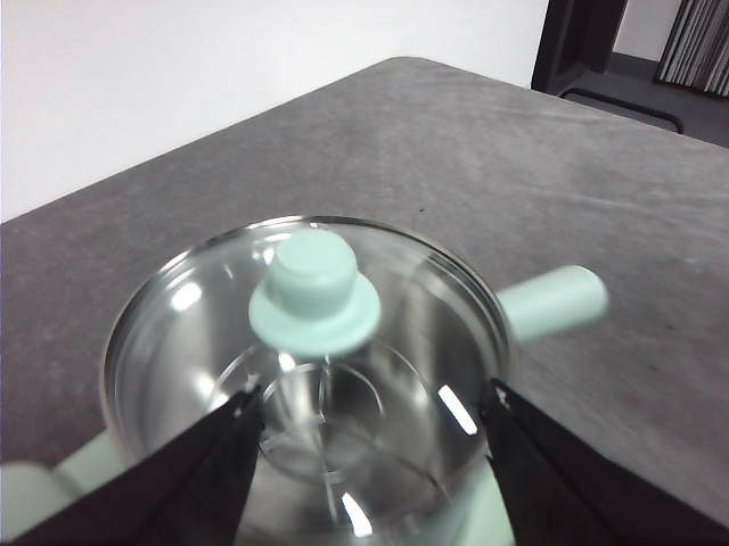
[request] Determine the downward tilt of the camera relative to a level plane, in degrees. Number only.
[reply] 41
